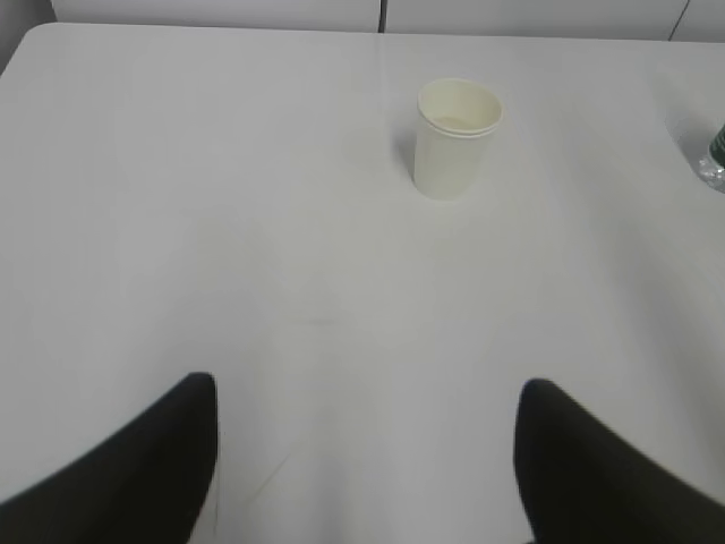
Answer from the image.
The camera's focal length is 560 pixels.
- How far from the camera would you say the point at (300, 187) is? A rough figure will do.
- about 0.49 m
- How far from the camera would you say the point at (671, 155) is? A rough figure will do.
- about 0.56 m
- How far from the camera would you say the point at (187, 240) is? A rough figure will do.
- about 0.44 m
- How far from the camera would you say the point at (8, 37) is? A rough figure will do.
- about 0.64 m
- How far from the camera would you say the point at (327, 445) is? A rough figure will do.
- about 0.34 m
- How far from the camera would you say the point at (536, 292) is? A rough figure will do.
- about 0.43 m
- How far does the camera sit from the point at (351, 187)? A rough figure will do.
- about 0.50 m
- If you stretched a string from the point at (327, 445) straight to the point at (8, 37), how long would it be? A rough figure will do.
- about 0.61 m
